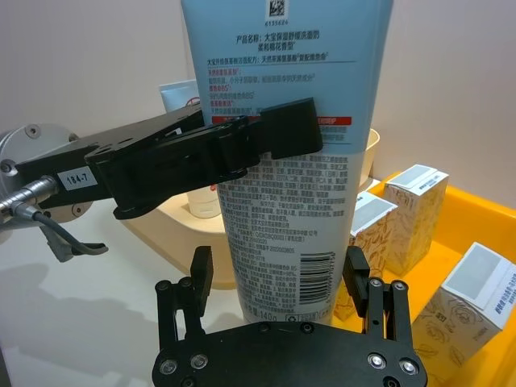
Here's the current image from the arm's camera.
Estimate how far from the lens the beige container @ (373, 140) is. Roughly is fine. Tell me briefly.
47 cm, roughly.

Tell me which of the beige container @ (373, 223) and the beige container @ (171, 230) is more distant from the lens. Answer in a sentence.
I'd go with the beige container @ (171, 230).

